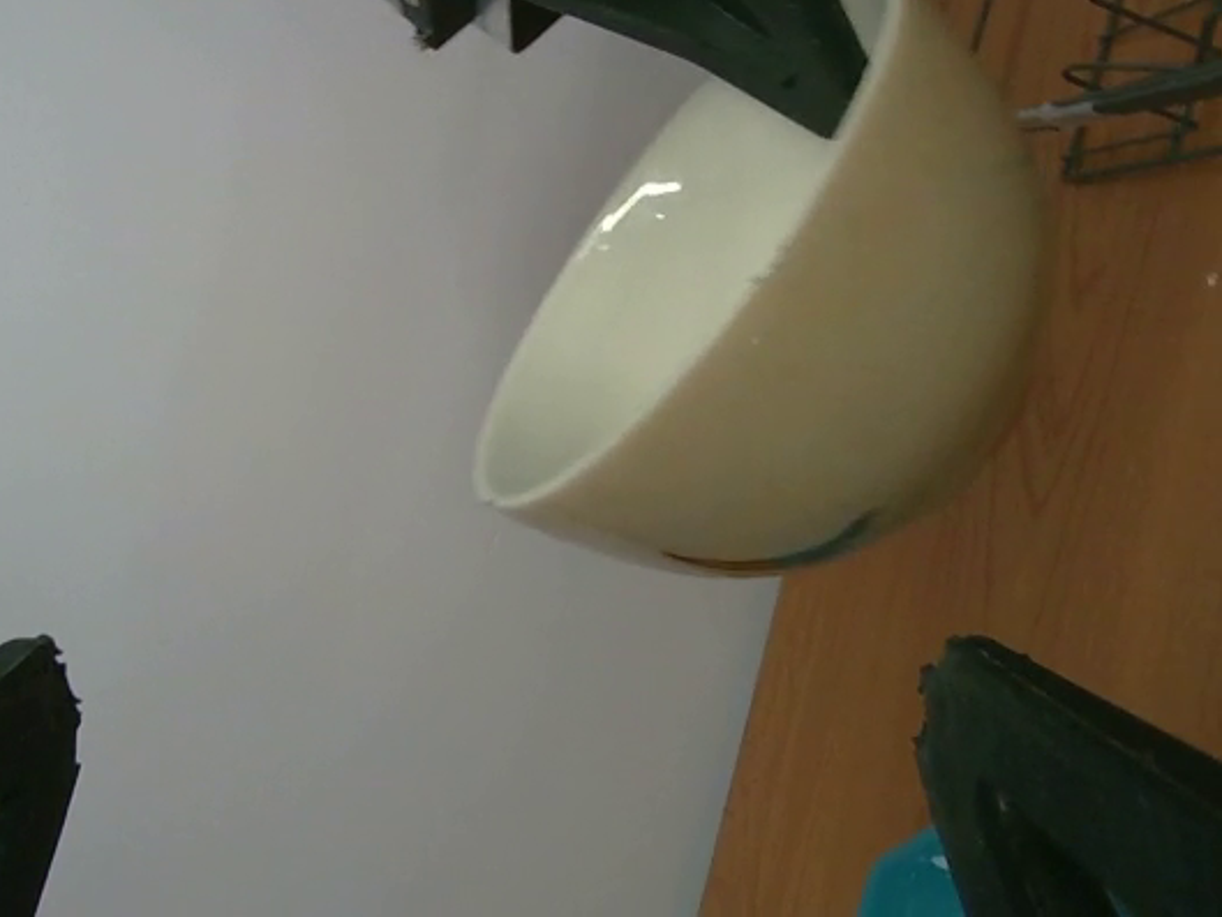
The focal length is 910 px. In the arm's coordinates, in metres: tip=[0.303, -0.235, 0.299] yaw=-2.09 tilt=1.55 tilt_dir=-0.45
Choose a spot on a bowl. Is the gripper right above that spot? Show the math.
Bowl: at (772, 356)
Spot straight below the gripper: right of the picture
Gap right in the picture ≈ 0.031 m (as if seen from straight overhead; perspective puts the point's pixel left of the landing spot)
Gap up in the picture ≈ 0.034 m
Picture right, in the arm's axes = (cos(yaw), sin(yaw)) = (cos(-2.09), sin(-2.09)) = (-0.496, -0.868)
Picture up, in the arm's axes = (-sin(yaw), cos(yaw)) = (0.868, -0.496)
Move = gap right × picture right + gap up × picture up = 0.031 × (-0.496, -0.868) + 0.034 × (0.868, -0.496) = (0.014, -0.044) m
New position = tip + move = (0.303, -0.235) + (0.014, -0.044) = (0.317, -0.279) m
Distance to move = √(0.014² + (-0.044)²) = 0.046 m
Lined up (within 0.02 m)? 0.046 ≥ 0.02, so no
